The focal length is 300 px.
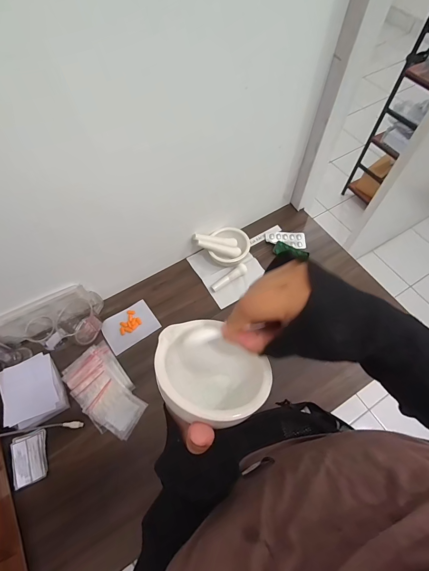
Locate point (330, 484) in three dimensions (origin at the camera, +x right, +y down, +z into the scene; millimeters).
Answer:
(81, 139, 209)

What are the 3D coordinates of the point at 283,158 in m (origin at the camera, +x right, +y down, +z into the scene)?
(0.147, -0.270, 0.635)

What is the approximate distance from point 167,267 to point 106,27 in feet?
1.486

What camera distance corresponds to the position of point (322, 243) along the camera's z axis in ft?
2.405

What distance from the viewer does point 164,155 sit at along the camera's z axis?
1.983 feet

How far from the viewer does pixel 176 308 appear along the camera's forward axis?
67.4 cm

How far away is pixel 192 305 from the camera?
26.70 inches

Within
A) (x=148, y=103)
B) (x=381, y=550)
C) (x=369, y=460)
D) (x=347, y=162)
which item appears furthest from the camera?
(x=347, y=162)

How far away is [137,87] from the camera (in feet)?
1.746

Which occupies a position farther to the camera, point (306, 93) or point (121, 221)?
point (121, 221)

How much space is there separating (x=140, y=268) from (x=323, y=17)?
553 mm

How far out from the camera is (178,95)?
1.772 ft

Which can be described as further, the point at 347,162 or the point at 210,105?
the point at 347,162

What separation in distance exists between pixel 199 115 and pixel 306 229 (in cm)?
37.6

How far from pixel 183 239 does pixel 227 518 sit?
1.856 ft

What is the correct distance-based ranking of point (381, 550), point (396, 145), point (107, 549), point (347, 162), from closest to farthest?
point (381, 550) → point (107, 549) → point (396, 145) → point (347, 162)

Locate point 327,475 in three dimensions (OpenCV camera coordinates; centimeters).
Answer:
(8.1, 13.6, 21.4)

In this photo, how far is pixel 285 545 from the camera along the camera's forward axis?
190 millimetres

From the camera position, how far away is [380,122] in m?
1.407

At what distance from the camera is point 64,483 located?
50.9cm

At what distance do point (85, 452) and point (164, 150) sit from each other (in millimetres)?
585

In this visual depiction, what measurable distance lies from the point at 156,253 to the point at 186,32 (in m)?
0.411

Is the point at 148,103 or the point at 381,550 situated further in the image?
the point at 148,103
